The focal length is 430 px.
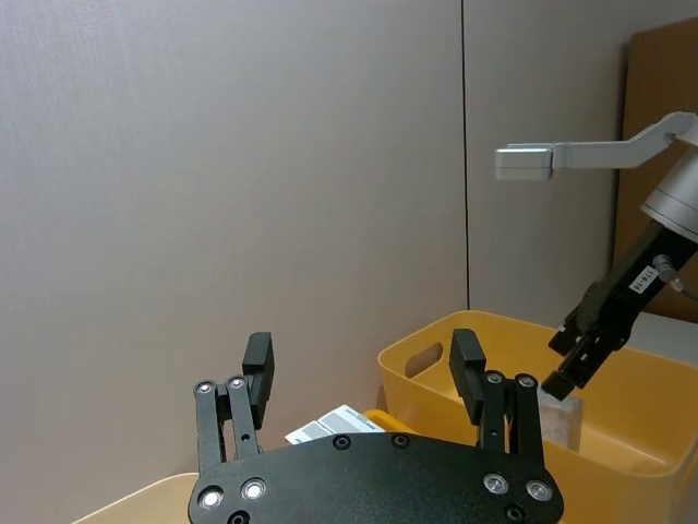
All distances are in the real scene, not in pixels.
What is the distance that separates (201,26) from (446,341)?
1.562 ft

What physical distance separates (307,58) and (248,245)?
0.188 meters

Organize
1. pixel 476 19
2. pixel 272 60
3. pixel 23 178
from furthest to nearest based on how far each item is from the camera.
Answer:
pixel 476 19 → pixel 272 60 → pixel 23 178

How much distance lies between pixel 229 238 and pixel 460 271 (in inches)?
13.63

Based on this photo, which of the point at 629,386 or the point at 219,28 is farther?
the point at 629,386

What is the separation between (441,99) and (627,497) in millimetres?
441

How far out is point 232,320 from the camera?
0.414 metres

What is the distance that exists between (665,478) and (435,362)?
1.026 ft

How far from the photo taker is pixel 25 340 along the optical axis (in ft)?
1.039

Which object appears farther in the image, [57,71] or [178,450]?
[178,450]

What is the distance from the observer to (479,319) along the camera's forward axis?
2.001ft

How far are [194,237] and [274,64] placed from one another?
174 millimetres

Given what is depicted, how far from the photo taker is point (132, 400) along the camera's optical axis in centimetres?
37.1

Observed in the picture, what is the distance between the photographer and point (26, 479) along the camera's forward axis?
0.334 metres

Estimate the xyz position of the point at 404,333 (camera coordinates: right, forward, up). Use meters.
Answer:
(0.073, 0.563, -0.091)

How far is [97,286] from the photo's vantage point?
339 millimetres

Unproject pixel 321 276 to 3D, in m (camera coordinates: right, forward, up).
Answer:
(-0.029, 0.467, -0.013)

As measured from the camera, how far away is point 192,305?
1.273ft

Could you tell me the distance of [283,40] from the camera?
1.294ft

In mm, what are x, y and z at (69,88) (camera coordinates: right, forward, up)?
(-200, 305, 126)

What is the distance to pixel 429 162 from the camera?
21.07 inches

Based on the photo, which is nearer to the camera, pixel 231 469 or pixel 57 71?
pixel 231 469

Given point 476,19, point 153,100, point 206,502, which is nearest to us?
point 206,502
